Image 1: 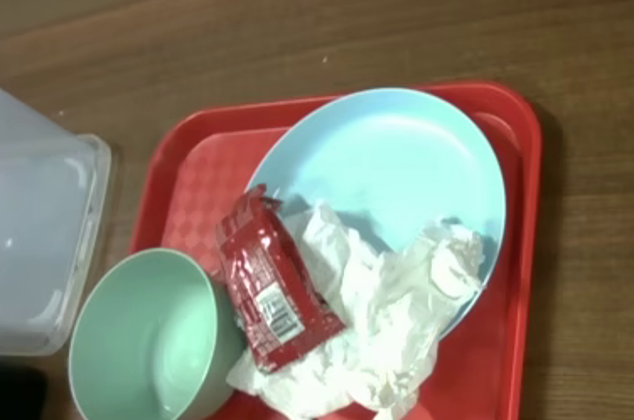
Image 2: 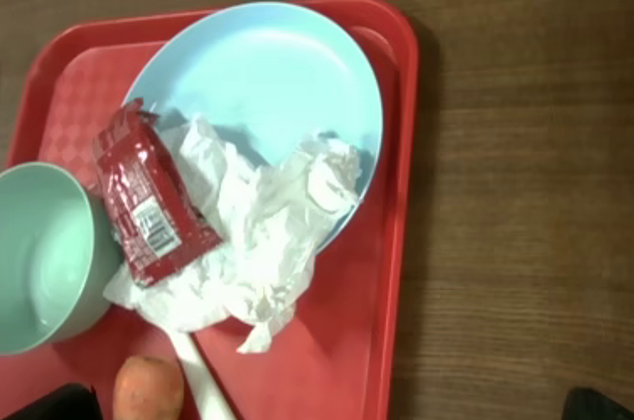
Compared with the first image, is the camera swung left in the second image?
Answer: no
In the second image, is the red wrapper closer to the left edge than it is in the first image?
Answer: yes
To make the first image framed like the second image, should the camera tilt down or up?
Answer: down
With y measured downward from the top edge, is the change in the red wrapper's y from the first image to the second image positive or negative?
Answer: negative
